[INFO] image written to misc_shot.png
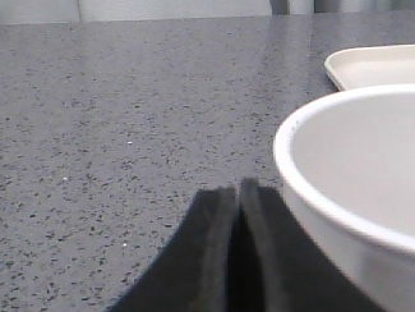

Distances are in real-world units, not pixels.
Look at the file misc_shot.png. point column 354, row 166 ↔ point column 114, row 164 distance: 6.6 inches
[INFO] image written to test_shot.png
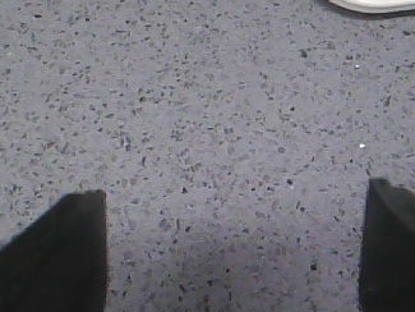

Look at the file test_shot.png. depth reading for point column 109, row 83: 10.0 inches
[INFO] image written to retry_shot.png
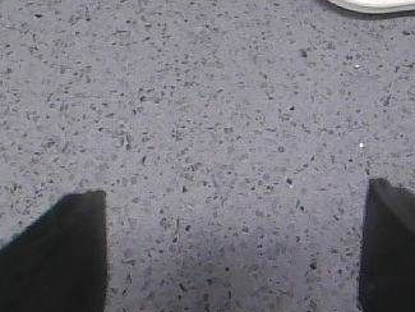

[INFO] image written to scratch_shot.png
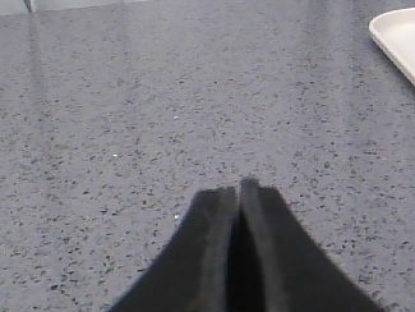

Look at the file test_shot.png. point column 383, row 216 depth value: 4.1 inches
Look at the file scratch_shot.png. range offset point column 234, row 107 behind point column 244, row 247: 10.4 inches
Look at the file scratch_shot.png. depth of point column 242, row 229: 3.9 inches
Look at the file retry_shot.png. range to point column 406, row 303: 3.8 inches
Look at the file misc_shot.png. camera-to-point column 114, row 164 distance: 13.3 inches
